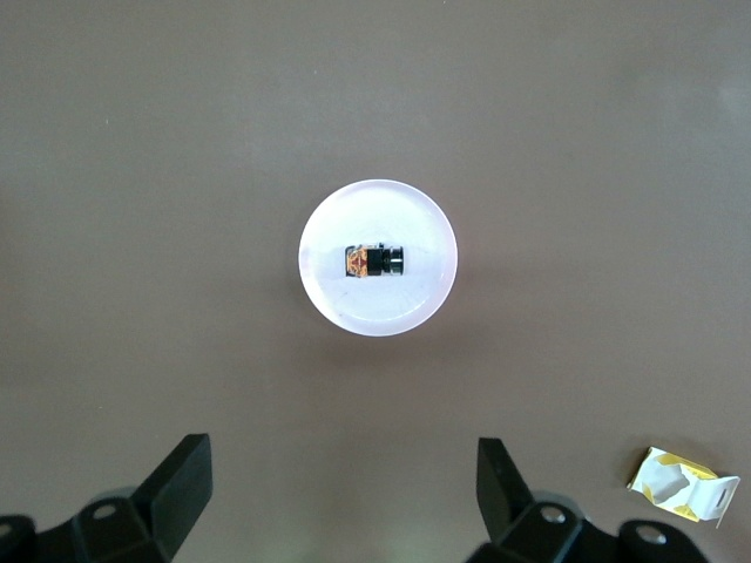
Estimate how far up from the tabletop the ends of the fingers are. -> 16 inches
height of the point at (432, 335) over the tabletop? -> 0 inches
